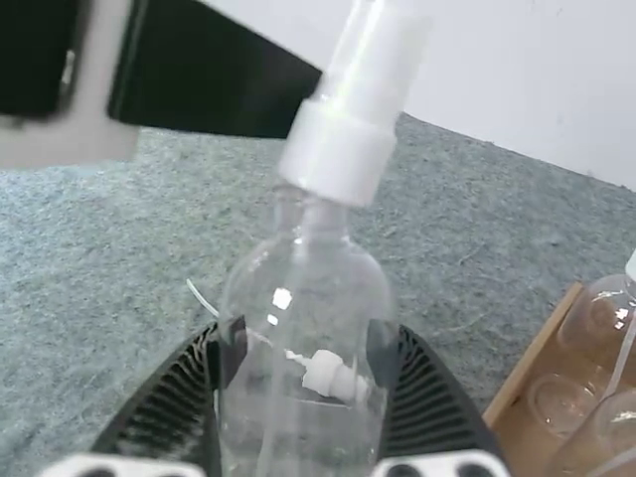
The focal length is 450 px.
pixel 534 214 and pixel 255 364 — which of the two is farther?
pixel 534 214

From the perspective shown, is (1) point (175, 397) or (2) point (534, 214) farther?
(2) point (534, 214)

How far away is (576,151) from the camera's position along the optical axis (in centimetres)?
49.5

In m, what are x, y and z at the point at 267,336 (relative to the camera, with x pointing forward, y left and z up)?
(0.106, 0.014, -0.023)

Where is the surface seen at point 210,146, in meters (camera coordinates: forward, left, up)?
(0.444, 0.116, 0.092)

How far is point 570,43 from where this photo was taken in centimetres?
43.6

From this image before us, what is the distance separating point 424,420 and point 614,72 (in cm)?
46.9

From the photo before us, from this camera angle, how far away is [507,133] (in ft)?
1.708

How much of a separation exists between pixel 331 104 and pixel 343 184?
0.017 metres

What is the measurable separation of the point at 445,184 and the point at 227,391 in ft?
1.227

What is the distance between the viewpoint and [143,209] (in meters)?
0.380

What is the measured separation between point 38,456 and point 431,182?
0.373 meters

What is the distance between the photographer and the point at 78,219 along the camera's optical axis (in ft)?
1.223

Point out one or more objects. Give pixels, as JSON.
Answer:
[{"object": "clear bottle", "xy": [297, 327]}]

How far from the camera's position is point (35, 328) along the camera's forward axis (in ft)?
0.967

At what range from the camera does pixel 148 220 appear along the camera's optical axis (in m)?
0.371

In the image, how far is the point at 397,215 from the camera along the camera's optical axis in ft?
1.355

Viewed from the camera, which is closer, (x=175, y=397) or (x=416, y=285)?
(x=175, y=397)
